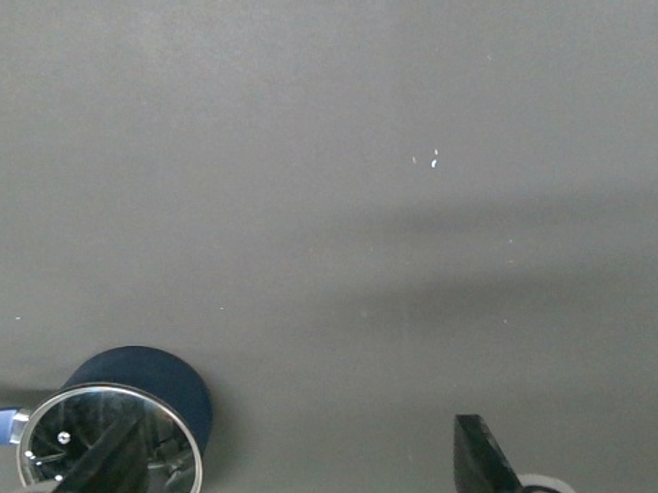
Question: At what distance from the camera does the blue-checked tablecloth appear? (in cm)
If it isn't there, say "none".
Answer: none

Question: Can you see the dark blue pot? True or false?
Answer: true

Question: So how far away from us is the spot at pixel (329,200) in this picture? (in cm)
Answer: 50.7 cm

